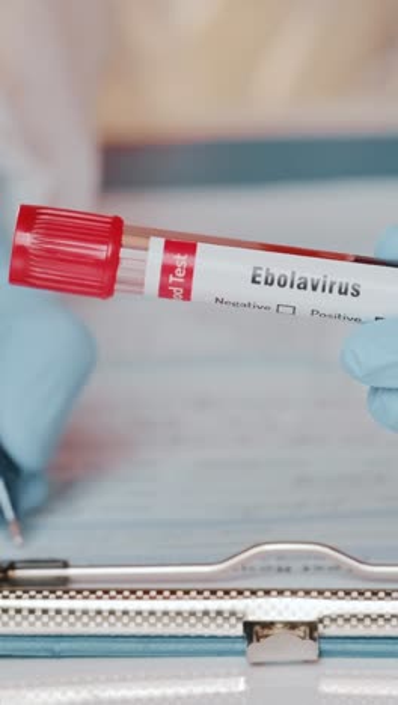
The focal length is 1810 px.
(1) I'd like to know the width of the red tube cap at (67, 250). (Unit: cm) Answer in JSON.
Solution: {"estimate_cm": 1.7}
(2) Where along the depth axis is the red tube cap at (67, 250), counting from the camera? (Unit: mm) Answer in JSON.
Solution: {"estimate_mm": 389}
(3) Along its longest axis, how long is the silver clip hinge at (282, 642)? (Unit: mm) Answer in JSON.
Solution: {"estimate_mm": 16}
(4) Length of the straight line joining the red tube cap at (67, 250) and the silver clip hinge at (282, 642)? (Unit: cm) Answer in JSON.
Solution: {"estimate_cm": 9.6}
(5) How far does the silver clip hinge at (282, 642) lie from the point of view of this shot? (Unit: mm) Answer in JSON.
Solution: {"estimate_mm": 390}
